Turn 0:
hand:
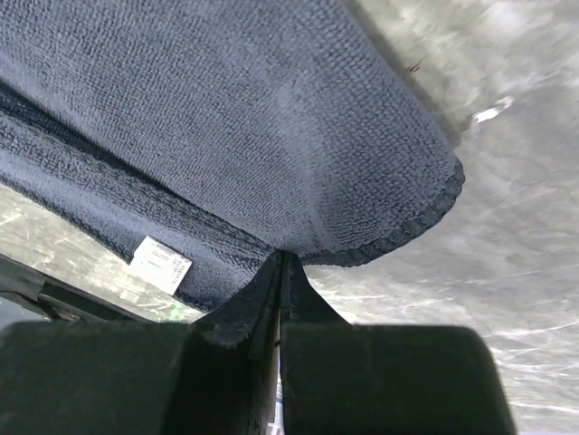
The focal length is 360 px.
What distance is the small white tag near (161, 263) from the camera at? 16.8 cm
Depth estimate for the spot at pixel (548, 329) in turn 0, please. 14.9 cm
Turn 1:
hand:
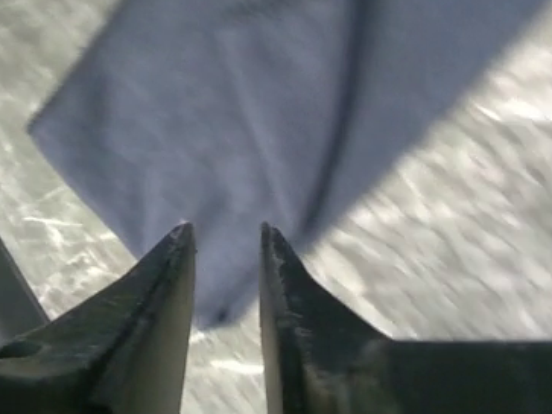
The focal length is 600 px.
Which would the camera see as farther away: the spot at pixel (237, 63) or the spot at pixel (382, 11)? the spot at pixel (237, 63)
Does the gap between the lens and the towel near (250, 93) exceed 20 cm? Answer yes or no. yes
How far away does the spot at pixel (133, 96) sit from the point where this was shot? 31.1 cm
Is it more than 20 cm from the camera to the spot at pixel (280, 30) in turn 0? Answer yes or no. no
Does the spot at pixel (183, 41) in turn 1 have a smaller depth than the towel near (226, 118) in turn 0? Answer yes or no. no
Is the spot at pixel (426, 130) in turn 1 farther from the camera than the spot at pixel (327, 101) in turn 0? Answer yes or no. yes
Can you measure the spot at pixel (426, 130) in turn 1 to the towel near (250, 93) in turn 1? 8.3 cm
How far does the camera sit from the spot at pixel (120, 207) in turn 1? 33.4 cm
